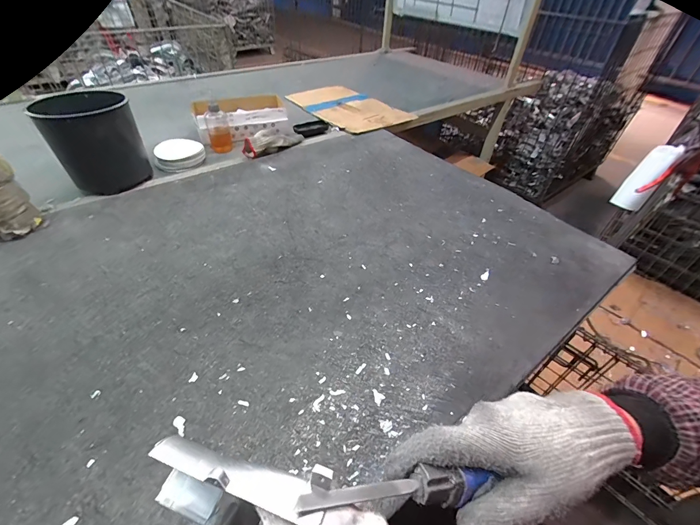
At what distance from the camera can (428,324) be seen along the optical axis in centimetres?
51.1

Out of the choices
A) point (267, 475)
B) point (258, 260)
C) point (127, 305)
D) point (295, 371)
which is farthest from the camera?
point (258, 260)

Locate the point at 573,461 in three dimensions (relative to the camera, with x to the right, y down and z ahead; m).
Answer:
(0.160, 0.143, 0.233)

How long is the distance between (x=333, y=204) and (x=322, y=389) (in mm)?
434

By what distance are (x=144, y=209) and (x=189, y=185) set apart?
120mm

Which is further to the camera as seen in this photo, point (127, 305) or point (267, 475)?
point (127, 305)

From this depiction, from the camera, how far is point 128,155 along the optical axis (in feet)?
2.417

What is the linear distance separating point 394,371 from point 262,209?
452mm

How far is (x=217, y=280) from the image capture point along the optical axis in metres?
0.556

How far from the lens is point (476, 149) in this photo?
2291 millimetres

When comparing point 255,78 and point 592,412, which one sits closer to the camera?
point 592,412

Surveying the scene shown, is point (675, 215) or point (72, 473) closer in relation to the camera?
point (72, 473)

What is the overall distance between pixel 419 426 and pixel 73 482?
376 mm

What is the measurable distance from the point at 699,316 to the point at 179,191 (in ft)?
6.696

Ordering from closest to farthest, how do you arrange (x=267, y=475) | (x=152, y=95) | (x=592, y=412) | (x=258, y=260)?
(x=267, y=475) → (x=592, y=412) → (x=258, y=260) → (x=152, y=95)

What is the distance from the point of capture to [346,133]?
1.040 m

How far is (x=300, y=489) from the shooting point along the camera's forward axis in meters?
0.219

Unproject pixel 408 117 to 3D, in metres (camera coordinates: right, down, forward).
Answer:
(0.210, -0.523, 1.170)

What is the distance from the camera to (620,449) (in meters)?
0.239

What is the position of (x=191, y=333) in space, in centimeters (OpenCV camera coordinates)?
(-23.1, 10.4, 47.5)

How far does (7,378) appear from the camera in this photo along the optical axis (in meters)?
0.418

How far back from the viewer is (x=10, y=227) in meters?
0.596

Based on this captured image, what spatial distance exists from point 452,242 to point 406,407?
14.27 inches
